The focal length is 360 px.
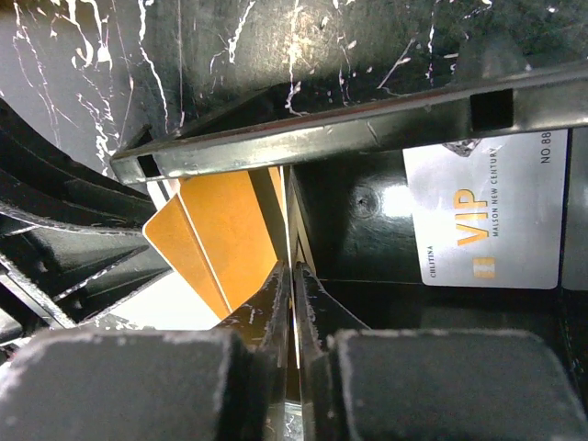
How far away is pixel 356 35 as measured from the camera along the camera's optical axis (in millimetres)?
137

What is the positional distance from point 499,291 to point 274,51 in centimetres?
14.8

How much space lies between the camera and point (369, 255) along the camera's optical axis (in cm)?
19.0

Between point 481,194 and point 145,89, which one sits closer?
point 481,194

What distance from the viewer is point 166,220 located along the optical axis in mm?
135

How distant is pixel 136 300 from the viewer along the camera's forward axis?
1.024ft

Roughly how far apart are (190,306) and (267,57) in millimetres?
201

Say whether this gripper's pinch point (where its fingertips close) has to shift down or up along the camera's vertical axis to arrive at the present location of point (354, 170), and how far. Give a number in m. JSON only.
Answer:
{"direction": "up", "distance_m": 0.044}

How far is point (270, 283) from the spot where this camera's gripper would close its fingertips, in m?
0.035

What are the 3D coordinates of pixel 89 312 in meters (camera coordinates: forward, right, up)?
(0.186, -0.109, -0.046)

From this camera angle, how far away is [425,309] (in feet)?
0.568

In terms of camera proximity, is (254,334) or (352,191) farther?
(352,191)

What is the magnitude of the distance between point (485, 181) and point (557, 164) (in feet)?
0.081

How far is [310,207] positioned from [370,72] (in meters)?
0.072

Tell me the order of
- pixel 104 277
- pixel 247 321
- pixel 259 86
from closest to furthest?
pixel 247 321
pixel 259 86
pixel 104 277

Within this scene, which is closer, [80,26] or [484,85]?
[484,85]

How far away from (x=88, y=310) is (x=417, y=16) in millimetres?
203

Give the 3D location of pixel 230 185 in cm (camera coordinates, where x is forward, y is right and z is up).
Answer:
(15.8, -3.0, 1.7)

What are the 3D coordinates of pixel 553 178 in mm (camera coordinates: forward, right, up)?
(137, 98, 18)

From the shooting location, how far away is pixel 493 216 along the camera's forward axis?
6.05 inches

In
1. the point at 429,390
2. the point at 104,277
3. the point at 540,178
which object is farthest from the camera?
the point at 104,277

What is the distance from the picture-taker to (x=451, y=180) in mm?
152

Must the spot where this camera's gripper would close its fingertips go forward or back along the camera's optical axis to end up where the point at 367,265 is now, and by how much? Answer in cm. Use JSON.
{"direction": "forward", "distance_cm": 4.5}

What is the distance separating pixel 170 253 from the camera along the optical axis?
138mm

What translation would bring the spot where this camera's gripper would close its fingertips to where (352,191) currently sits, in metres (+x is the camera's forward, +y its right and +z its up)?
(0.025, 0.028, 0.035)

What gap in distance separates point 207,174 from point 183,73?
0.333 feet

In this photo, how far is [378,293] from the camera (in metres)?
0.191
